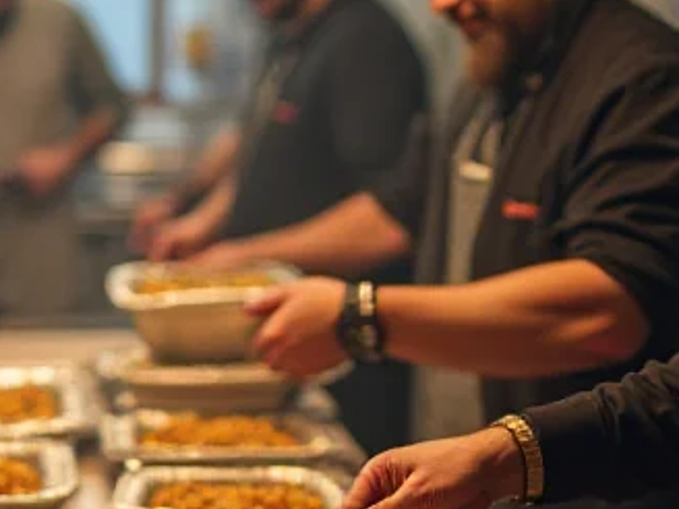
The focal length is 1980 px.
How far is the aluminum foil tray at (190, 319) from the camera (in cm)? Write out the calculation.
Edges: (106, 275), (297, 280)
True size ≈ 34.1 cm
Size in pixels = √((297 - 106)² + (280 - 275)²) = 191 px
Distance from the camera = focal length × true size / size in pixels = 1980 × 34.1 / 191 = 353.5 cm
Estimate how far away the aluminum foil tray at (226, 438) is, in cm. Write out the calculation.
Edges: (101, 438), (343, 434)
True size ≈ 37.9 cm
Size in pixels = √((343 - 101)² + (438 - 434)²) = 242 px
Distance from the camera = focal length × true size / size in pixels = 1980 × 37.9 / 242 = 310.1 cm
